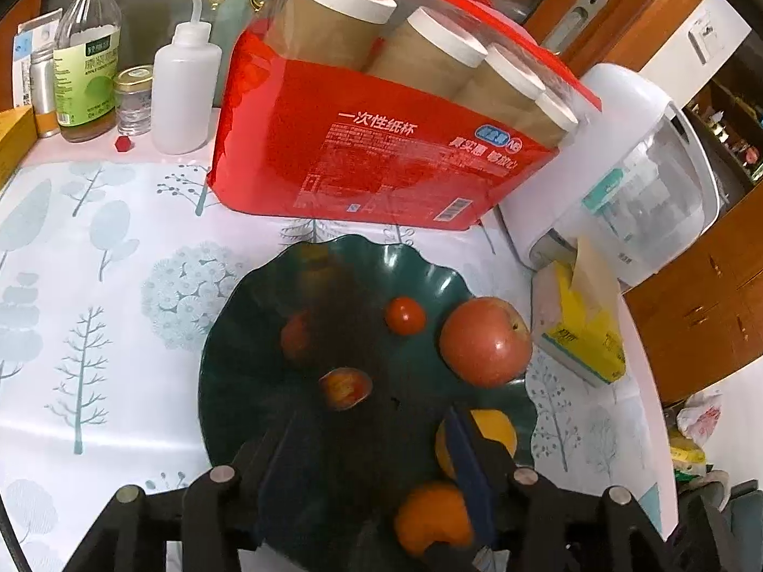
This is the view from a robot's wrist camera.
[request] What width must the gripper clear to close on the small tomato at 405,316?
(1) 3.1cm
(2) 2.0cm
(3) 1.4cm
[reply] 1
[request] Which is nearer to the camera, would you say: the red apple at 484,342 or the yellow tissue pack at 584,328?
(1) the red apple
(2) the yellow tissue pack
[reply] 1
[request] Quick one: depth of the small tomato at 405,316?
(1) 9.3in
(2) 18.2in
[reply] 1
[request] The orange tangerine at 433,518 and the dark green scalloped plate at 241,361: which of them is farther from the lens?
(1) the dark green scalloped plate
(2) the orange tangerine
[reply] 1
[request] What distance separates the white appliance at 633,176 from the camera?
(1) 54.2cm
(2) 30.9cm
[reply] 2
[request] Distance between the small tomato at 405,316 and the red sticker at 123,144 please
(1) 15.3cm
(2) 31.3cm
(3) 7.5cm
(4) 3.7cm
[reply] 2
